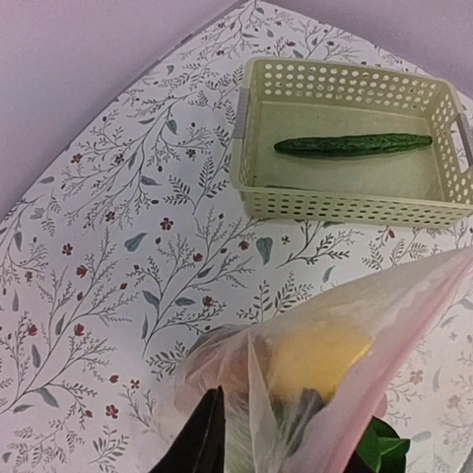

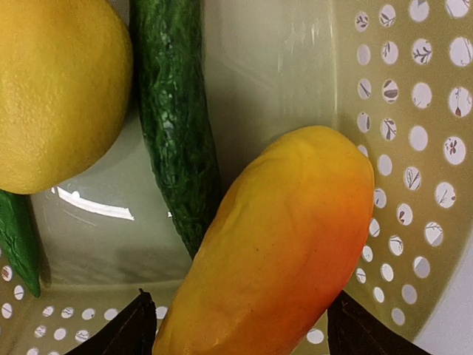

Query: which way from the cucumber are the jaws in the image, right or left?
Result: right
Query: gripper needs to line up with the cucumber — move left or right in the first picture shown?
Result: right
